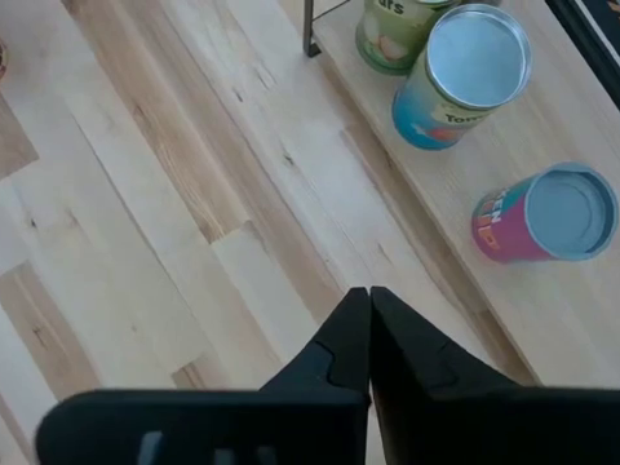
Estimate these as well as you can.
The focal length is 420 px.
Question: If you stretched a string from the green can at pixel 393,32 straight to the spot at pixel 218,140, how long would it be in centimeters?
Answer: 18.0 cm

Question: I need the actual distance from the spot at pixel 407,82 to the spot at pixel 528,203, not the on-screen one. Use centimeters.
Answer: 12.3 cm

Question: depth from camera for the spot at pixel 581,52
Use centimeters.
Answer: 39.6 cm

